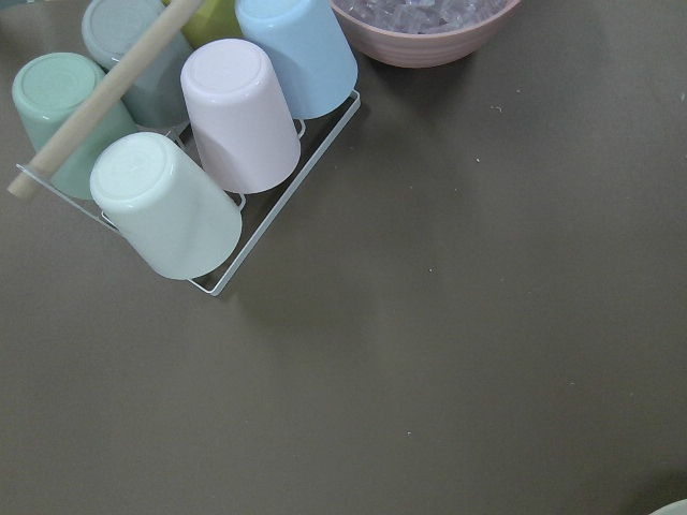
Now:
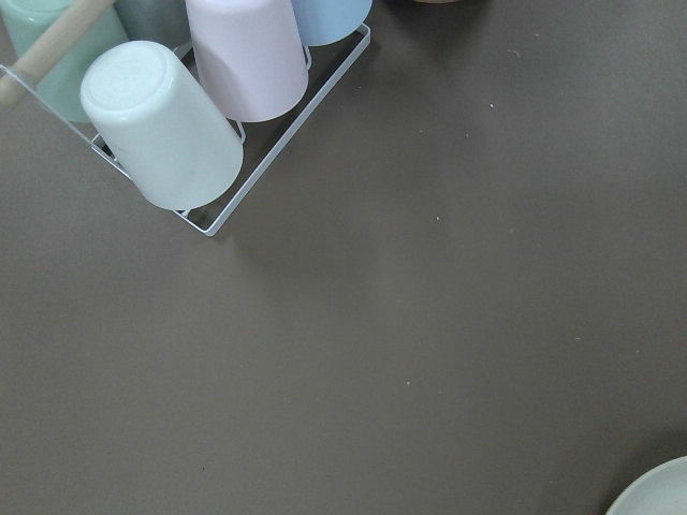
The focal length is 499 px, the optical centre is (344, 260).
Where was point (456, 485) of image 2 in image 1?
out of view
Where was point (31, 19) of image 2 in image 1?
[45, 118]
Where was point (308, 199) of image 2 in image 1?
[307, 256]
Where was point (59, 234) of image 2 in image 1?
[73, 299]
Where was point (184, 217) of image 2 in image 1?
[189, 280]
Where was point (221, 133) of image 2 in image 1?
[220, 208]
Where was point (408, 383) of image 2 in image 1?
[409, 433]
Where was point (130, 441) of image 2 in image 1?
[143, 498]
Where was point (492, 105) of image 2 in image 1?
[478, 160]
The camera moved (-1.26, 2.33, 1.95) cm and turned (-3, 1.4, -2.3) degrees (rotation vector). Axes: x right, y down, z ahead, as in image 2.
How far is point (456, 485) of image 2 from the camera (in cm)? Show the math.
Same point in image 1: out of view, so can't triangulate
Estimated depth ≈ 36.7 cm
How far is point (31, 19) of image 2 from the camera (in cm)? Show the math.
Same point in image 1: (45, 118)
Lens distortion: small
Corrected for the turn = (45, 118) rotated by (3, -1.4, 2.3) degrees = (29, 74)
Disparity in y = 74 − 19 = 55 px
Pixels from centre = 74 − 260 = -186 px
Depth = (focal length × move down − pixels from centre × move ahead) ÷ disparity = (499 × 2.33 − (-186) × 1.95) ÷ 55 = (1162.67 − (-362.7)) ÷ 55 = 1525.37 ÷ 55 = 27.7 cm
